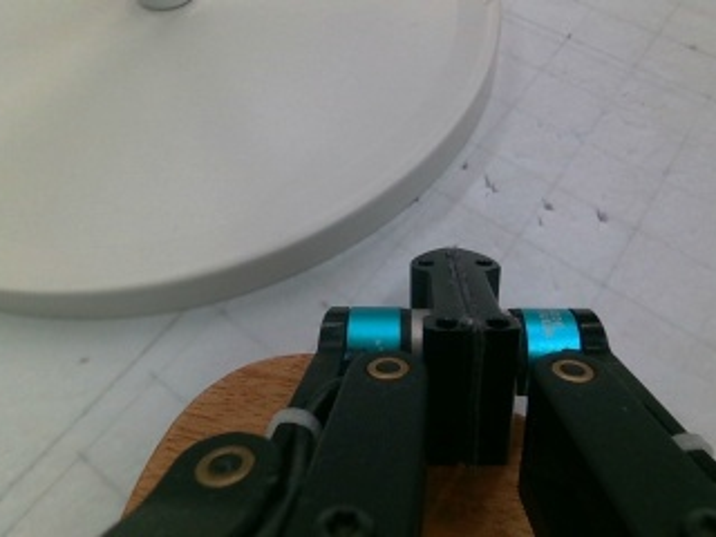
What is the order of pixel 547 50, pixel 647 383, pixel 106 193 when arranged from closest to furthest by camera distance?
pixel 647 383
pixel 106 193
pixel 547 50

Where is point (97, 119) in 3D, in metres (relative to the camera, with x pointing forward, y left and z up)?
(0.135, 0.069, 0.039)

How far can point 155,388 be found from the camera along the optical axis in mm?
110

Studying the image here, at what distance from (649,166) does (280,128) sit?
10.2 cm

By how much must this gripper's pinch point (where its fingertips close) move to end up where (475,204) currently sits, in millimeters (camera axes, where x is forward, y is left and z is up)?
(14, -11, 24)

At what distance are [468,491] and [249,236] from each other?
71 mm

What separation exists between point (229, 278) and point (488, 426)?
6.7cm

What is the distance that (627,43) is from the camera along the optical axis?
15.2cm

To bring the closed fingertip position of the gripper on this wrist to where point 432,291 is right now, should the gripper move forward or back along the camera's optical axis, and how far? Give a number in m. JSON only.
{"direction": "back", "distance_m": 0.031}

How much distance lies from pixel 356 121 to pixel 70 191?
0.236 ft

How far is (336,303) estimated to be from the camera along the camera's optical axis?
11.6cm

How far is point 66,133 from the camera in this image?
0.133 meters

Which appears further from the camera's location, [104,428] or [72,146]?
[72,146]

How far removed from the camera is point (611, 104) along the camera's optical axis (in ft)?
0.460

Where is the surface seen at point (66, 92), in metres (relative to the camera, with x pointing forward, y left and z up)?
(0.141, 0.080, 0.048)

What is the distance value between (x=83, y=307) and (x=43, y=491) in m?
0.038

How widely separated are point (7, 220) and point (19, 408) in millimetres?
43

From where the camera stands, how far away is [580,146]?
0.437 feet

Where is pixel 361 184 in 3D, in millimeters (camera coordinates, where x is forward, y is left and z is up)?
(118, -1, 20)

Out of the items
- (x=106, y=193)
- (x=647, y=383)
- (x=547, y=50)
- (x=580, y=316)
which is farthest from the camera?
(x=547, y=50)

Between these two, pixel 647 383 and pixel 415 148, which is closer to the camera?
pixel 647 383

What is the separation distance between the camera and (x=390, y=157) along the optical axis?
4.78 inches

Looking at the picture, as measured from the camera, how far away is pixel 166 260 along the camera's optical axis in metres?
0.111

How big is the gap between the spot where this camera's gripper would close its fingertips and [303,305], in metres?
0.033

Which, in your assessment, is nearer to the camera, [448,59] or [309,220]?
[309,220]

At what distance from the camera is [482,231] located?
122 mm

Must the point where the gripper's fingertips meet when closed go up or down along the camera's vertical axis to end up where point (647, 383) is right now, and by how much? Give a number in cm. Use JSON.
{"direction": "down", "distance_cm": 1.8}
